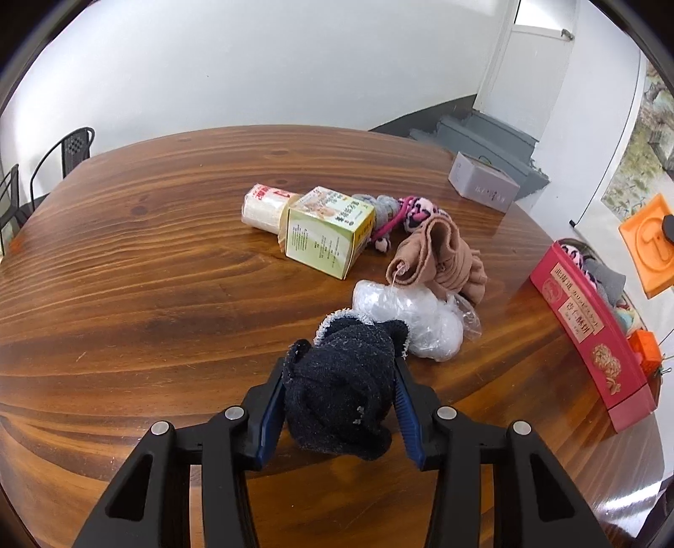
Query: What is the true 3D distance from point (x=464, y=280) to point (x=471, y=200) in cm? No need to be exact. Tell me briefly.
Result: They're about 28 cm apart.
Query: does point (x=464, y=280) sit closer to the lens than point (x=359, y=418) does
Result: No.
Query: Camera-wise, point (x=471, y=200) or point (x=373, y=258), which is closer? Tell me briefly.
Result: That's point (x=373, y=258).
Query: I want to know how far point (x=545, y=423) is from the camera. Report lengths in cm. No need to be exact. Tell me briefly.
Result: I'd estimate 14 cm.
